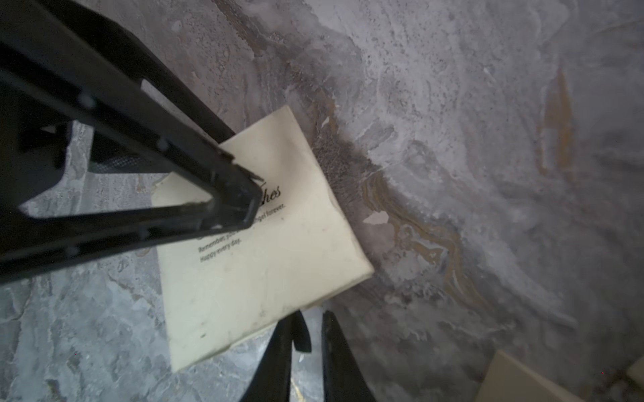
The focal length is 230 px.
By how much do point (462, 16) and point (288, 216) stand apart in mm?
147

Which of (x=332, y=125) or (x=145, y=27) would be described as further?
(x=145, y=27)

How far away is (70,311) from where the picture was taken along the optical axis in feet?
0.52

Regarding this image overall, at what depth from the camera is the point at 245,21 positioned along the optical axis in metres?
0.17

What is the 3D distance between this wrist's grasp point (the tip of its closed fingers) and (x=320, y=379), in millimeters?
39

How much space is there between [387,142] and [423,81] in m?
0.04

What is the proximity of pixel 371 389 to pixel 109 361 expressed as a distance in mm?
162

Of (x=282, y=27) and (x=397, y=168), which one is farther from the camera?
(x=282, y=27)

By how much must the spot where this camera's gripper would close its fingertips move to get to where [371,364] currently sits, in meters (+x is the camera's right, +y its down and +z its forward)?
(0.029, 0.024, 0.013)

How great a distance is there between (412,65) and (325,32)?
61 mm

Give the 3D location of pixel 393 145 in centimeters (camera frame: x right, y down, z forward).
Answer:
(4.7, -2.8, 12.6)

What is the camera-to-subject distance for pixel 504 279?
4.03 inches

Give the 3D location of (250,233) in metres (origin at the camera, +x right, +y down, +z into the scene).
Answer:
(-0.026, 0.015, 0.100)

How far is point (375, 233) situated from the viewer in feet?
0.39

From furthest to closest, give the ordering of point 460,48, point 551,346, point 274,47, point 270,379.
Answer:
point 274,47
point 460,48
point 551,346
point 270,379

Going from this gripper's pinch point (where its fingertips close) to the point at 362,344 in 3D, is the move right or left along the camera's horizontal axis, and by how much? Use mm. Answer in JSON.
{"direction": "right", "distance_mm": 26}

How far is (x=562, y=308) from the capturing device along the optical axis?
96 millimetres

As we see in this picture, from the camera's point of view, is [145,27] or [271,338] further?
[145,27]

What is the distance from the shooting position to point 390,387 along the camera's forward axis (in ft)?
0.34

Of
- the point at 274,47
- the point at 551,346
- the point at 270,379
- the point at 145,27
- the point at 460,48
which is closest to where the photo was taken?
the point at 270,379

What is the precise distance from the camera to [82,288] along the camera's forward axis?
0.16 m

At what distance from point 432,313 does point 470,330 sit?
0.02 meters

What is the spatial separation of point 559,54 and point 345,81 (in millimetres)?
108

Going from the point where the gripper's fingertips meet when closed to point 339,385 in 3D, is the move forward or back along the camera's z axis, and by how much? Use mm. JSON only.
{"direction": "back", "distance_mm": 36}

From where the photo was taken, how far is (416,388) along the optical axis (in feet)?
0.34

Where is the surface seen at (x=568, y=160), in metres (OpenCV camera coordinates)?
(0.121, -0.016, 0.105)

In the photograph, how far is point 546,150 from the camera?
10.8 centimetres
